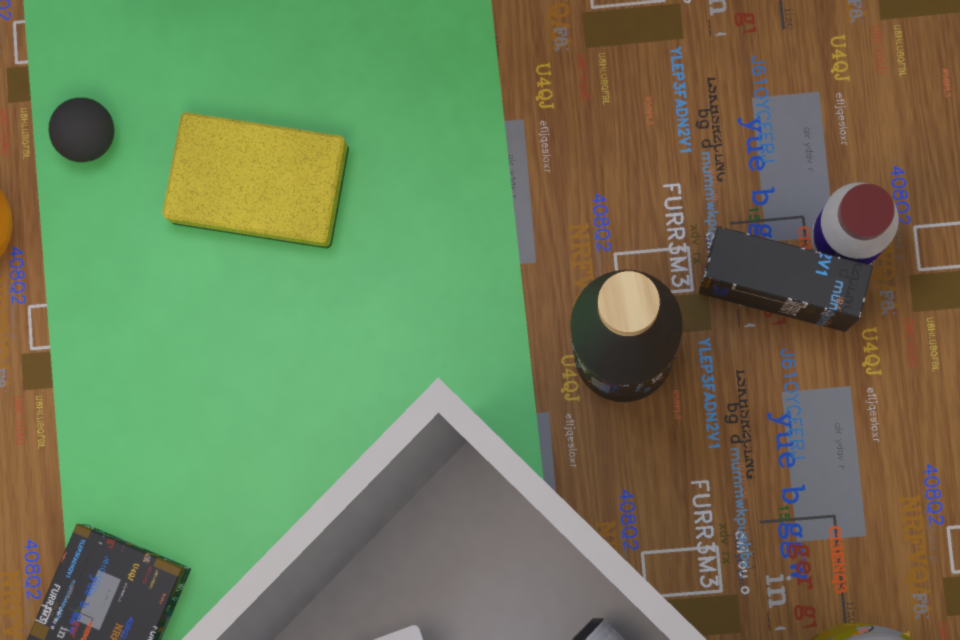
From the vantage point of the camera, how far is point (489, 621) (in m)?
1.18

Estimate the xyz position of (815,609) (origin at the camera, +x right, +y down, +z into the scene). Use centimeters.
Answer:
(19.8, 17.1, 116.9)

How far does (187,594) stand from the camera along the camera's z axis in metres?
1.19

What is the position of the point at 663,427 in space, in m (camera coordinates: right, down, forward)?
(0.110, 0.065, 1.188)

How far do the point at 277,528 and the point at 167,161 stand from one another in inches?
9.35

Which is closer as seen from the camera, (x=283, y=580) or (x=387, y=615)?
(x=283, y=580)

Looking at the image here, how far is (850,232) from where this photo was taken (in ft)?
3.62

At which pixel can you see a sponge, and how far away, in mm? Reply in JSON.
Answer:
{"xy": [256, 180], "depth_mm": 1196}

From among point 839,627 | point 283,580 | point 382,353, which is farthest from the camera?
point 382,353

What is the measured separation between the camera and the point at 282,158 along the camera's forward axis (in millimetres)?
1196

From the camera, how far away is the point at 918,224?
1194mm

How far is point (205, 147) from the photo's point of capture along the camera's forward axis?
1200 mm

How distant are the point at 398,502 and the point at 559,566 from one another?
10.8cm

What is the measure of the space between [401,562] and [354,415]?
93 millimetres

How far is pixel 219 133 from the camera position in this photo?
3.939 ft

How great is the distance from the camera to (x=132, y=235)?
1222mm

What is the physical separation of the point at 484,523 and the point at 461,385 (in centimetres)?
8.5

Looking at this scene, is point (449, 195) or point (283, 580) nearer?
point (283, 580)
